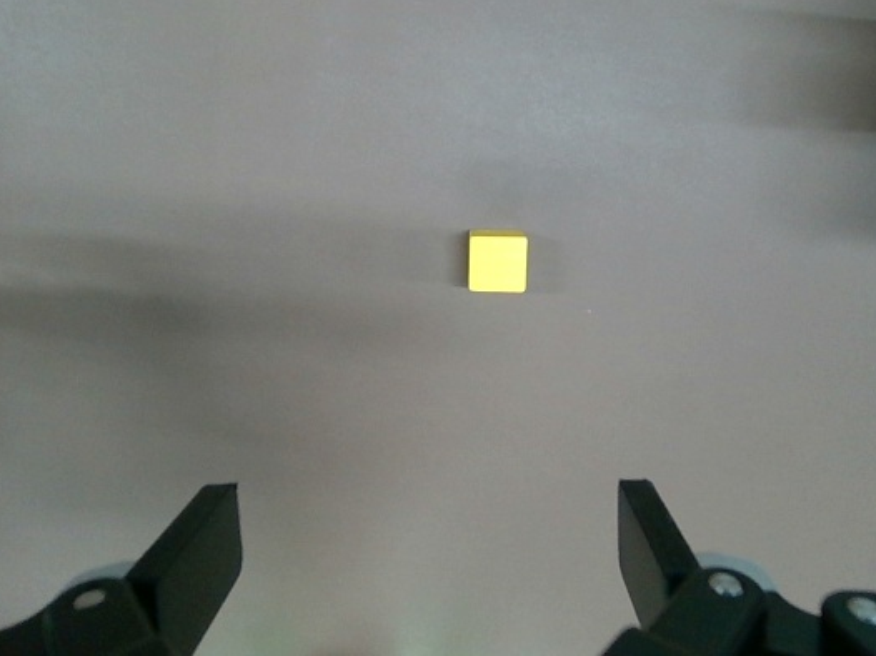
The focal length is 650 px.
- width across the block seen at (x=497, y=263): 5.1 cm
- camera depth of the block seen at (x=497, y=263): 56.7 cm
